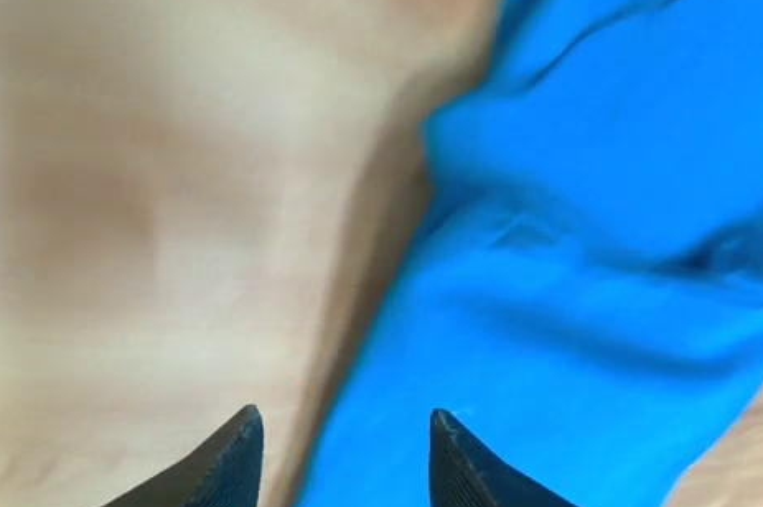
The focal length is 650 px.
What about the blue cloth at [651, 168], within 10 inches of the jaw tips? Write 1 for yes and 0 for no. 1
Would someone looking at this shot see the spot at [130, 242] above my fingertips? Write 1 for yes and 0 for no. 1
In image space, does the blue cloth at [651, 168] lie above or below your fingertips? above
